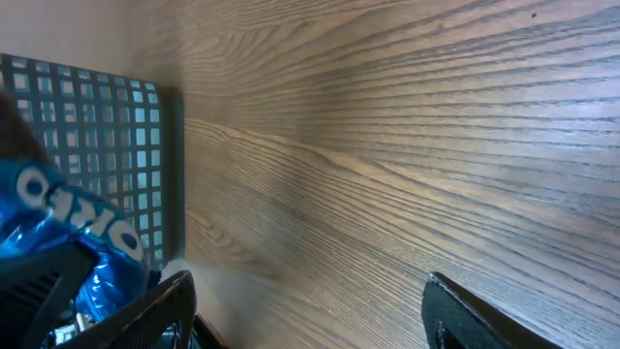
<question>Check whether the end effector's approach axis comes within 5 centimeters of the packet at (58, 243). Yes or no?</question>
<answer>No</answer>
